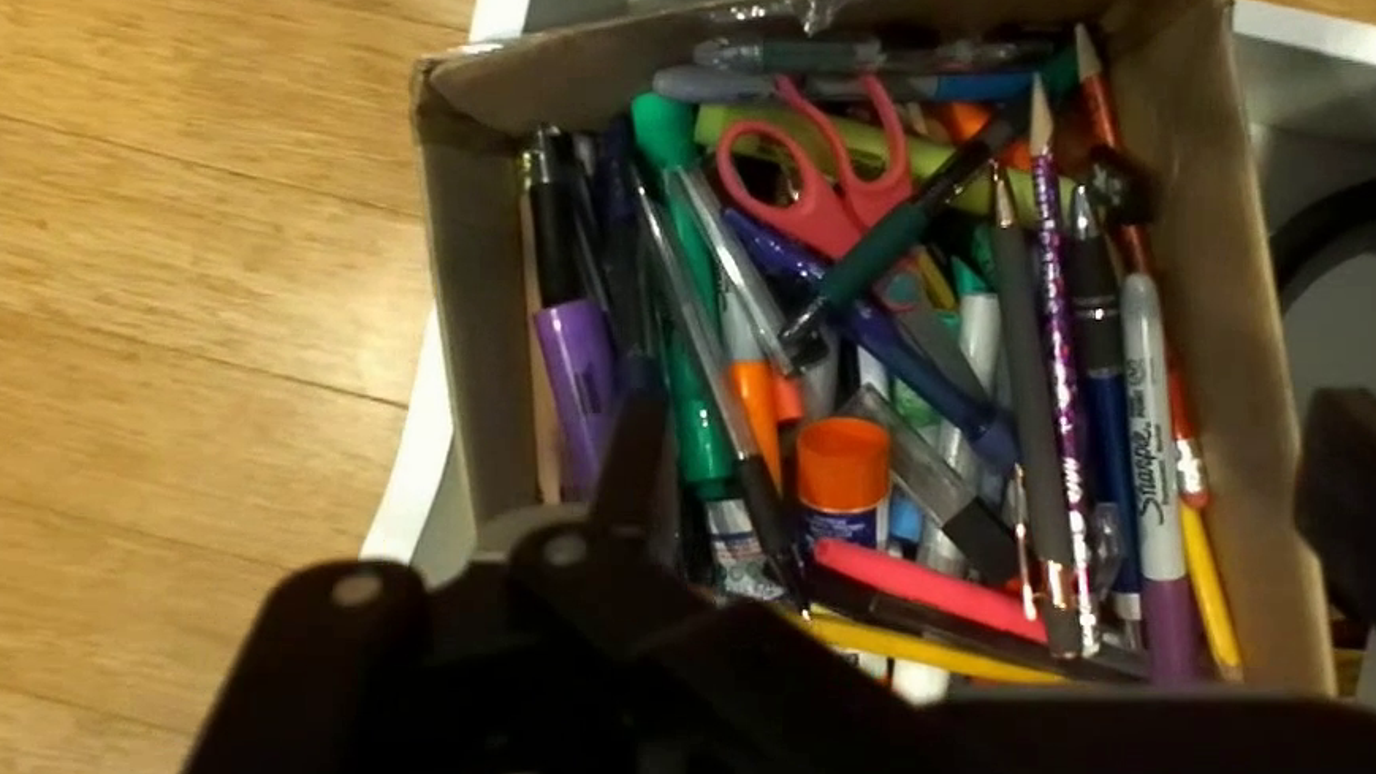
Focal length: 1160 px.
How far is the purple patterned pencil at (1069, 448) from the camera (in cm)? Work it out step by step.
Real size ≈ 16.2 cm
Endpoints: (1034, 79), (1090, 655)
Apparent size = √((1090 - 1034)² + (655 - 79)²) = 579 px
Distance = focal length · real size / apparent size = 1160 · 16.2 / 579 = 32.5 cm
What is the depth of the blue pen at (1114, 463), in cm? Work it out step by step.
Real size ≈ 13.1 cm
Endpoints: (1081, 184), (1134, 632)
Apparent size = √((1134 - 1081)² + (632 - 184)²) = 451 px
Distance = focal length · real size / apparent size = 1160 · 13.1 / 451 = 33.7 cm
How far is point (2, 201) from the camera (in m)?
0.871
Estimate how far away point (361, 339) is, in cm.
85.9
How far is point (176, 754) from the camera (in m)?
0.868
